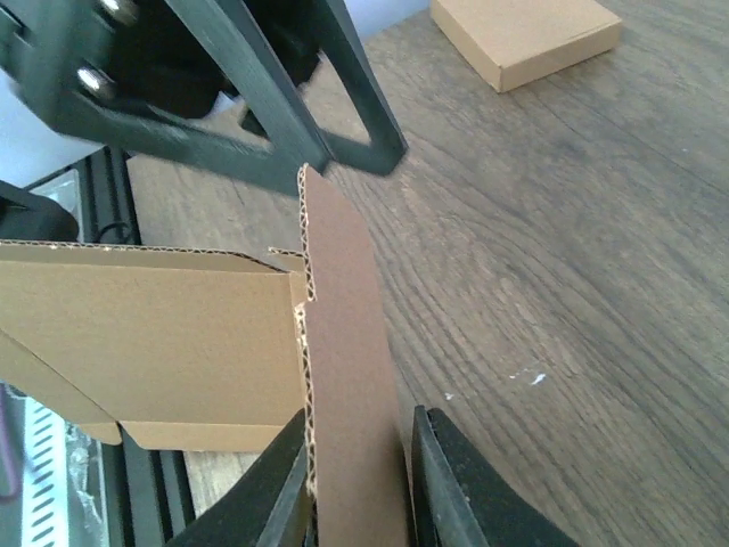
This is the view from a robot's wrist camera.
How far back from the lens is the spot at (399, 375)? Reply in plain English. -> In this image, the depth of the spot at (399, 375) is roughly 33.6 cm.
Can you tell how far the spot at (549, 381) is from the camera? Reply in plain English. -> Looking through the camera, the spot at (549, 381) is about 30.8 cm away.
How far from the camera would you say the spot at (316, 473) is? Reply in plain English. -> From the lens, the spot at (316, 473) is about 6.7 cm away.
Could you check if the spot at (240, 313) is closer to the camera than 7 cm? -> no
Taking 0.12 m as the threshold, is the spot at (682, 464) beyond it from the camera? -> yes
